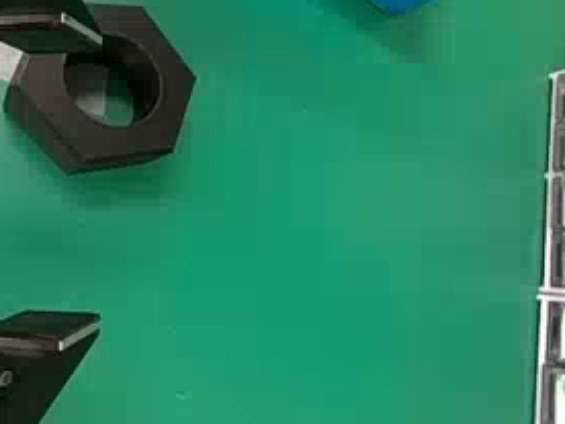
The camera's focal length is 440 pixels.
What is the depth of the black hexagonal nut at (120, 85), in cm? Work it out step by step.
Actual span: about 8.9 cm
Endpoints: (44, 146), (171, 46)
Span in pixels = sqrt((171 - 44)^2 + (146 - 46)^2) = 162 px
Depth = focal length * actual span / span in pixels = 440 * 8.9 / 162 = 24.2 cm
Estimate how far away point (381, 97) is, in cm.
43.8
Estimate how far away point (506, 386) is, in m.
0.52
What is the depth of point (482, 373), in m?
0.49
